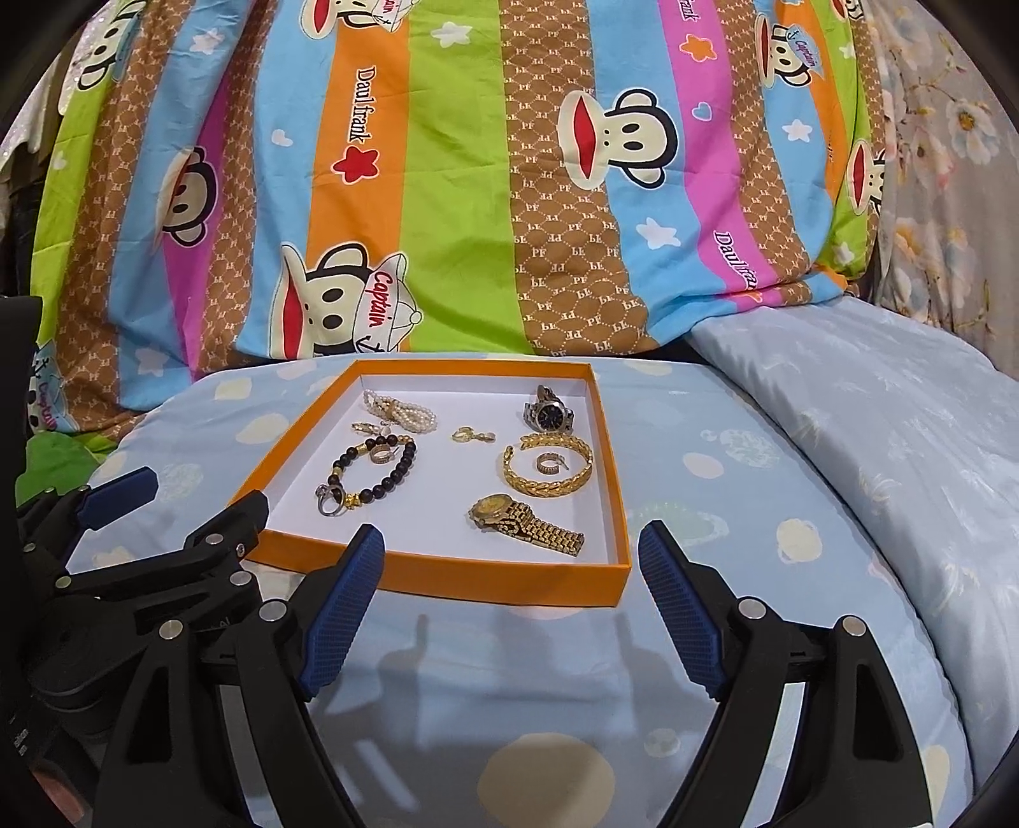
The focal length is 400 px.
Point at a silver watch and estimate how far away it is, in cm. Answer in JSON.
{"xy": [546, 415], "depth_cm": 28.4}
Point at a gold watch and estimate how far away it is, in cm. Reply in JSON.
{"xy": [500, 513], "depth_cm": 20.4}
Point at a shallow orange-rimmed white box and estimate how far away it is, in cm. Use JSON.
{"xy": [504, 579], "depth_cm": 15.8}
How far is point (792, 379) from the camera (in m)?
0.289
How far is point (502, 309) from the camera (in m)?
0.460
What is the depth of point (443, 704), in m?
0.126
